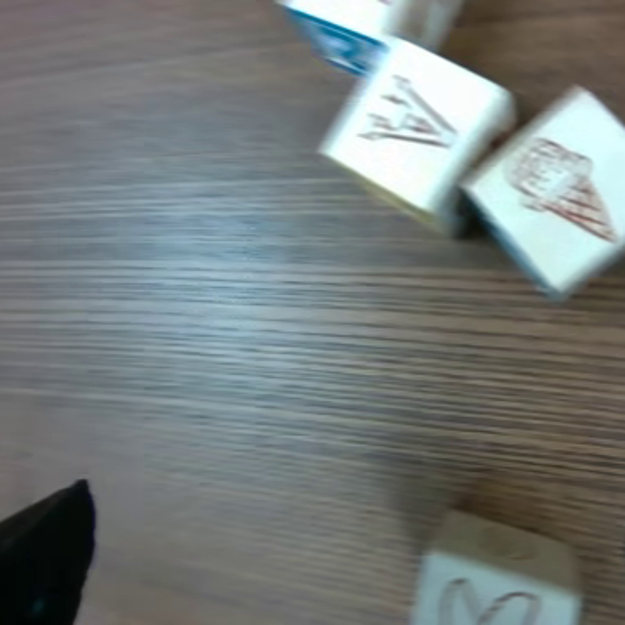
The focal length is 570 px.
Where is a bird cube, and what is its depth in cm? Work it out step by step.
Position in the image: (572, 191)
Edge pixels: (521, 132), (624, 252)
Span in the image = sqrt((624 - 521)^2 + (252 - 132)^2) = 158 px
Physical span ≈ 3.1 cm
Depth = focal length * physical span / span in the image = 570 * 3.1 / 158 = 11.2 cm
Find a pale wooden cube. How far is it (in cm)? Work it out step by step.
Position in the image: (422, 120)
Edge pixels: (353, 94), (475, 162)
Span in the image = sqrt((475 - 353)^2 + (162 - 94)^2) = 140 px
Physical span ≈ 3.2 cm
Depth = focal length * physical span / span in the image = 570 * 3.2 / 140 = 13.0 cm
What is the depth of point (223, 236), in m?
0.170
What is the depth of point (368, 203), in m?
0.156
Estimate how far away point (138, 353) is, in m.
0.177
